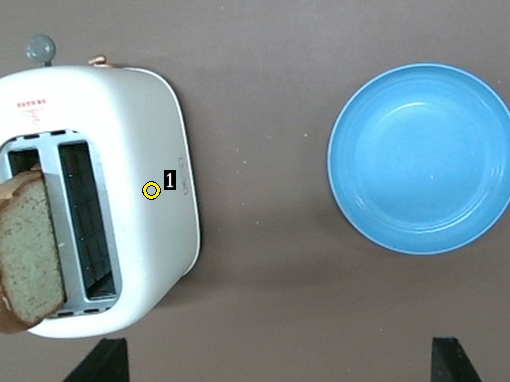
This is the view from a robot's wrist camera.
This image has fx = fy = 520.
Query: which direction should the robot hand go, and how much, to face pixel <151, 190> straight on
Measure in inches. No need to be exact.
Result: Left by 5in, up by 0in.
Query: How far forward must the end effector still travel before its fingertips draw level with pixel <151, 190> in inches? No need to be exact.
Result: 11in.
